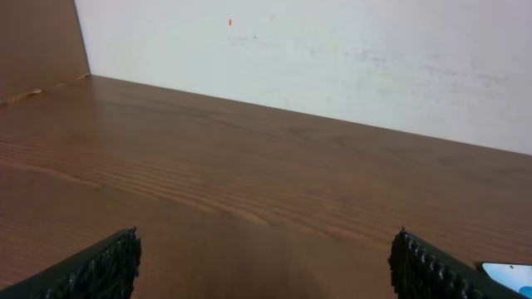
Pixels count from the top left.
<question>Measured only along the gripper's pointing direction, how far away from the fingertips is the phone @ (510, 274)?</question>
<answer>Around 0.131 m forward.</answer>
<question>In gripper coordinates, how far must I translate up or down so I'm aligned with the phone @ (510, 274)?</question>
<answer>You'd move 0.177 m down.</answer>
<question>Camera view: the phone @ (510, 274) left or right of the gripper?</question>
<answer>Right.</answer>
